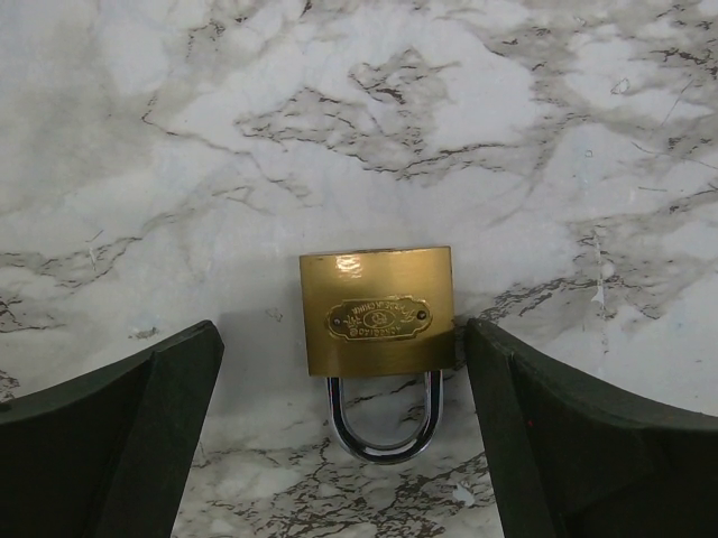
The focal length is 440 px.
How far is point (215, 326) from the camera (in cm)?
15.3
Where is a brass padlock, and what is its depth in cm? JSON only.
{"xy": [377, 305], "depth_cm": 13.5}
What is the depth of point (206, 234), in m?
0.150
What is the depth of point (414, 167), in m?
0.148
